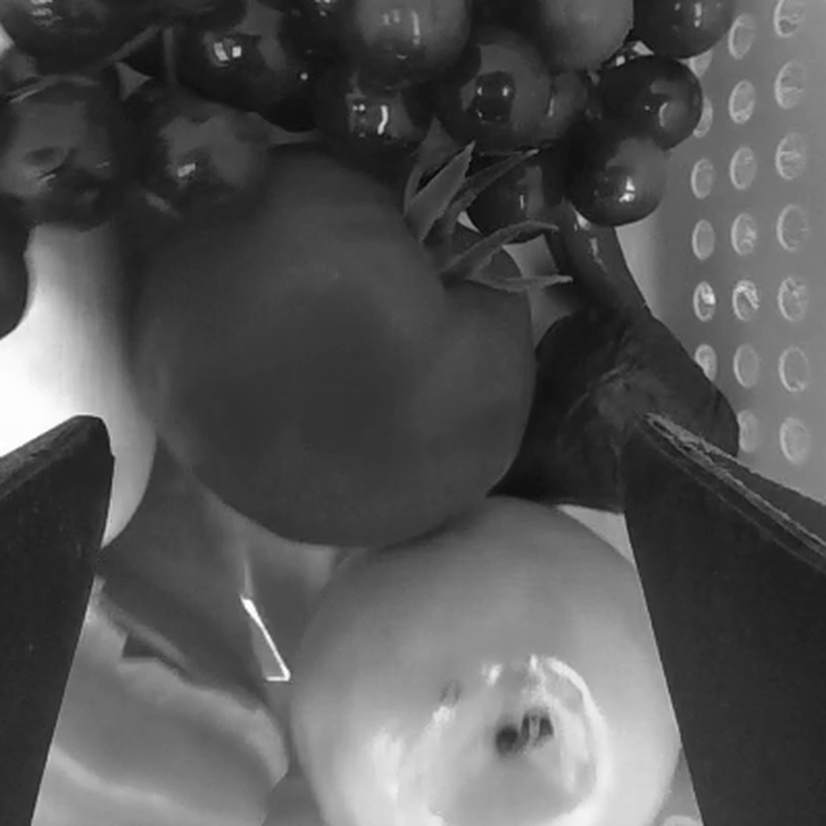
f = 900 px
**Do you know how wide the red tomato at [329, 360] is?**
Just about 72 millimeters.

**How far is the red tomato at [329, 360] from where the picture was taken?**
The depth is 142 millimeters.

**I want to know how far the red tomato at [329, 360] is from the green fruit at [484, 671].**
The distance is about 63 millimeters.

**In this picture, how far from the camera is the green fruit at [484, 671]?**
It's 157 millimeters away.

